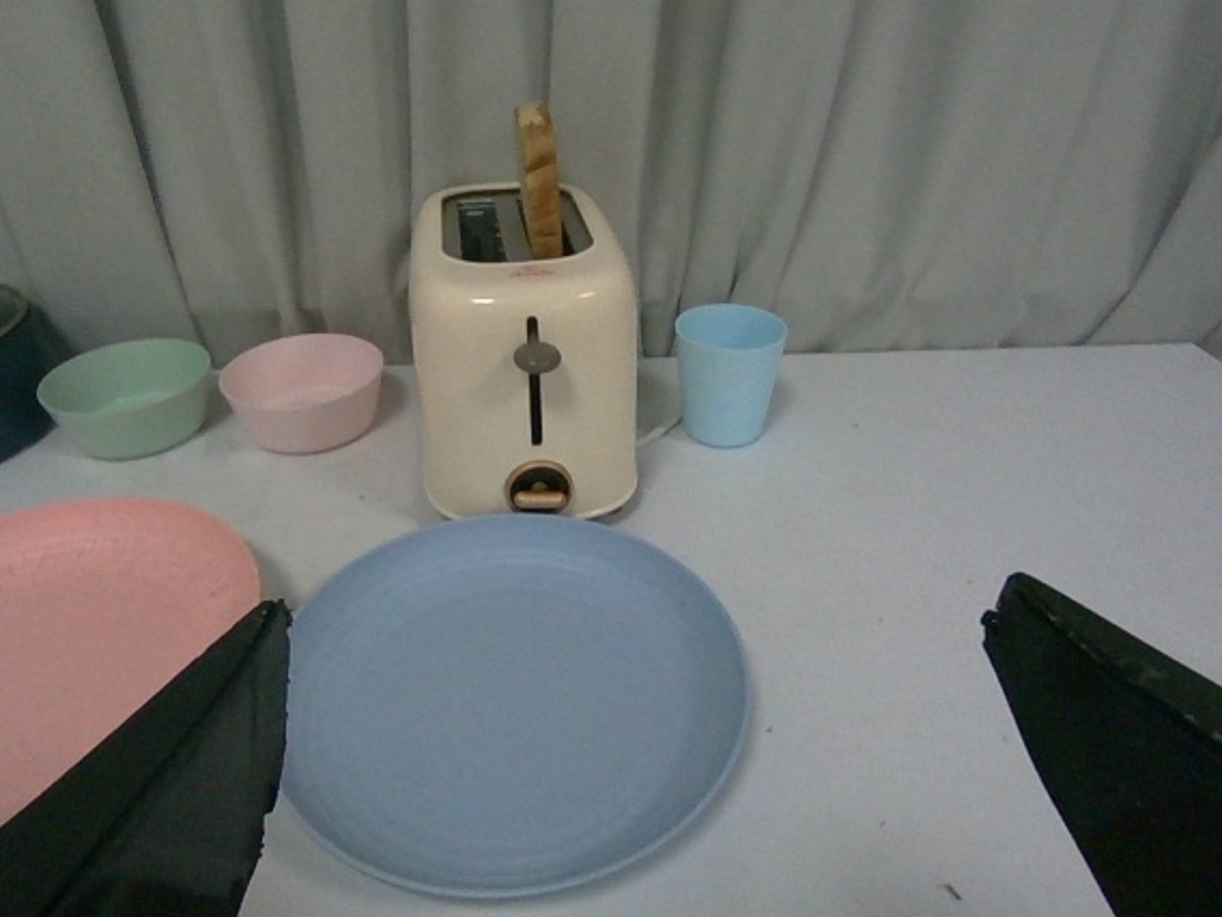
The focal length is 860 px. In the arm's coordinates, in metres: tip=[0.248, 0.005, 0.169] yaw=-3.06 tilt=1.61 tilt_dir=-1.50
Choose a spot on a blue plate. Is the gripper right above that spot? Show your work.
Blue plate: pixel (510, 692)
Where the gripper would land: below the picture
Offset right in the picture ≈ -0.025 m
Offset up in the picture ≈ 0.229 m
Picture right, in the arm's axes = (cos(yaw), sin(yaw)) = (cos(-3.06), sin(-3.06)) = (-0.997, -0.082)
Picture up, in the arm's axes = (-sin(yaw), cos(yaw)) = (0.082, -0.997)
Move = offset right · picture right + offset up · picture up = -0.025 · (-0.997, -0.082) + 0.229 · (0.082, -0.997) = (0.044, -0.226) m
Goal = tip + move = (0.248, 0.005) + (0.044, -0.226) = (0.292, -0.221) m
Distance to move = √(0.044² + (-0.226)²) = 0.230 m
Lined up (within 0.02 m)? 0.230 ≥ 0.02, so no
